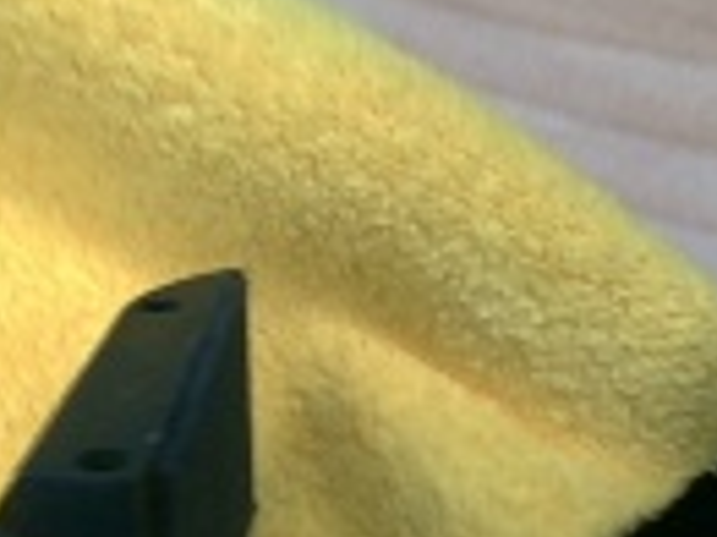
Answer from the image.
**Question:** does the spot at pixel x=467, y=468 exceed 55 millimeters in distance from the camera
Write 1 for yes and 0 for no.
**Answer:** 1

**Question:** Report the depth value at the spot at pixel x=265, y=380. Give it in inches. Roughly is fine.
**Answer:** around 4 inches

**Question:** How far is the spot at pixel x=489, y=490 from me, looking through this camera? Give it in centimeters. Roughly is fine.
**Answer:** around 10 centimeters

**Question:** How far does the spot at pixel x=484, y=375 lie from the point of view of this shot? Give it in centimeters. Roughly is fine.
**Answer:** around 10 centimeters

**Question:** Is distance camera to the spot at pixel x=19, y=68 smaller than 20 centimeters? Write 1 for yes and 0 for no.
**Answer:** 1

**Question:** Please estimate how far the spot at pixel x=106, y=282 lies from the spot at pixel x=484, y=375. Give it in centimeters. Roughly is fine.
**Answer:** around 4 centimeters

